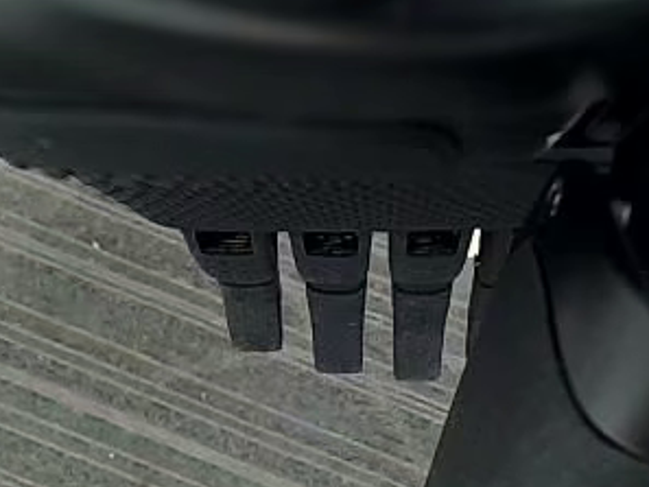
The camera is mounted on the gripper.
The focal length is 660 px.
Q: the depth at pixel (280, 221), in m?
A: roughly 0.092m
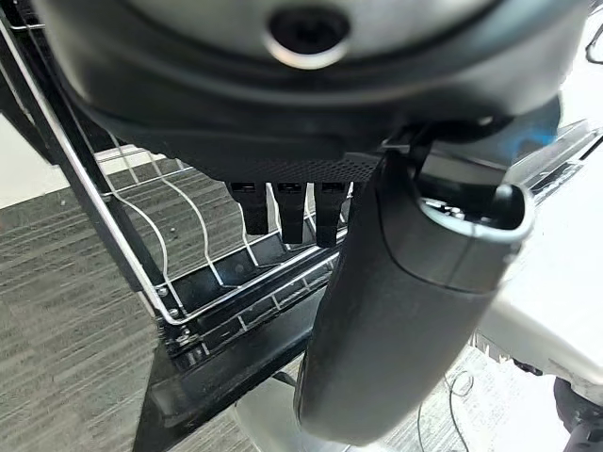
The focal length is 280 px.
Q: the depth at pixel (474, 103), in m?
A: roughly 0.050m
